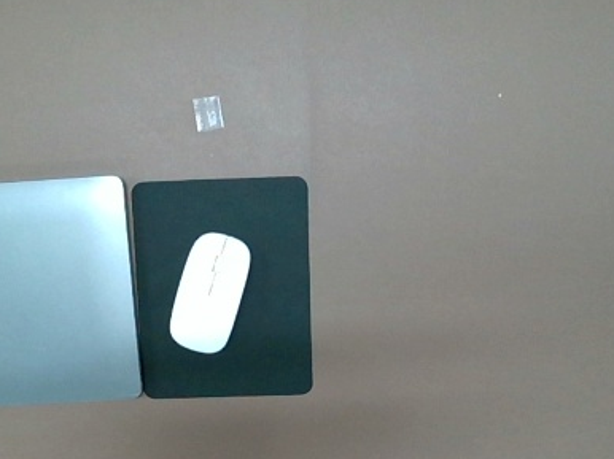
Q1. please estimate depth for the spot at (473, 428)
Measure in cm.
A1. 59.8 cm.

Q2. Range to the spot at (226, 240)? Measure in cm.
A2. 56.9 cm.

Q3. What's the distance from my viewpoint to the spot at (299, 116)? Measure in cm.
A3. 57.4 cm.

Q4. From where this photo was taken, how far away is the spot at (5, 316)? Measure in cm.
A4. 55.3 cm.

